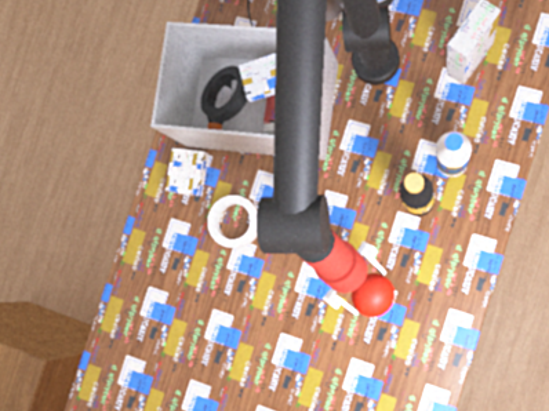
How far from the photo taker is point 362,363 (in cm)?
119.4

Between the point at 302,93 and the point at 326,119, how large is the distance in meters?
0.54

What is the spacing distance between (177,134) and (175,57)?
15.2cm

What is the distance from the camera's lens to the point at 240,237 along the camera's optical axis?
1264mm

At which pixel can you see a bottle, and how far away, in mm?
[453, 153], 1051 mm

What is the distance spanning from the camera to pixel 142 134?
2256 mm

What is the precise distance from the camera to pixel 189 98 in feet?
4.33

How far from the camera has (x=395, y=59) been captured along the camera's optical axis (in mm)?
1215

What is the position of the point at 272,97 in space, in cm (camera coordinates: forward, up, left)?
(122.8, 21.1, 0.3)

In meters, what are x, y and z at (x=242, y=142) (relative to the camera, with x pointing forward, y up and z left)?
(1.208, 0.120, 0.061)

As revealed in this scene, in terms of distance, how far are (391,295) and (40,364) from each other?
1076 mm

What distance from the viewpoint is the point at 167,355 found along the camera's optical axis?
1.30 meters

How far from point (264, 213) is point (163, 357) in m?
0.66

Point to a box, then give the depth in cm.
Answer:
(258, 77), 117.6 cm

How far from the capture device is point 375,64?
1190mm

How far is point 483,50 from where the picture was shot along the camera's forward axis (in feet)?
3.79
